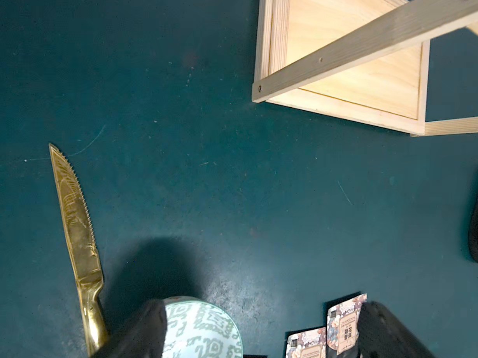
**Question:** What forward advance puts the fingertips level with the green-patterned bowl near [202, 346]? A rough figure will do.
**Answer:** 4 in

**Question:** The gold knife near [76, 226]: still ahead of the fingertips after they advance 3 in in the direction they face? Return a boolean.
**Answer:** true

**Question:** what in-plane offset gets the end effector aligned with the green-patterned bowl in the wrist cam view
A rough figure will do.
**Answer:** 2 in left, then 7 in down

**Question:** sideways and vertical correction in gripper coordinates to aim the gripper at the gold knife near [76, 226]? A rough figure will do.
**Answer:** 6 in left, then 2 in down

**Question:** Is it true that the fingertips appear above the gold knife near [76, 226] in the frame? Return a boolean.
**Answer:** false

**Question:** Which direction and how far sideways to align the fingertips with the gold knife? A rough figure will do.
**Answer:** 6 in left

